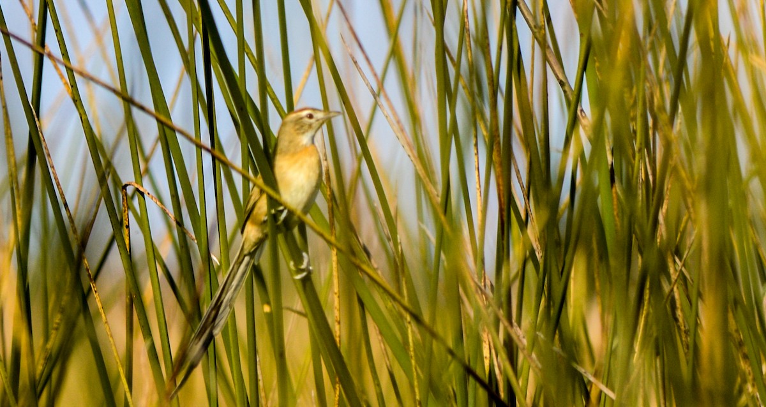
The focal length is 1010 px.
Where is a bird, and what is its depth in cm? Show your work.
Position in the image: (255, 227)
Endpoints: (170, 399), (322, 110)
Size in the image = √((322 - 170)² + (399 - 110)²) = 327 px
Physical size ≈ 16.8 cm
Distance from the camera = focal length × physical size / size in the image = 1010 × 16.8 / 327 = 51.9 cm
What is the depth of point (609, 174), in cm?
40.3
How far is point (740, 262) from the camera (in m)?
0.39
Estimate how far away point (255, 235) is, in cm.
49.2
